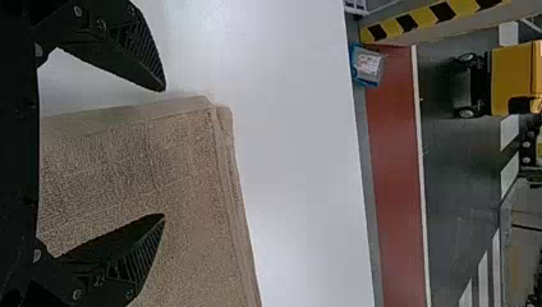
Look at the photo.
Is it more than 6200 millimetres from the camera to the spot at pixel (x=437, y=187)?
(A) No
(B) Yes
A

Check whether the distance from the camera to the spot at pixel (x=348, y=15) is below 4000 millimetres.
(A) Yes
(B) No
A

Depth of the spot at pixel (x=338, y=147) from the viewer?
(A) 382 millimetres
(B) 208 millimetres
A

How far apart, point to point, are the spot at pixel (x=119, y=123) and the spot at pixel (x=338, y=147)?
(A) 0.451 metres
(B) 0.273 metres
B

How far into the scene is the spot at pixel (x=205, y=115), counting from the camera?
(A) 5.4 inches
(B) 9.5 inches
B

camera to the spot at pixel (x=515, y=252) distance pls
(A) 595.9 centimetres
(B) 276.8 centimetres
A

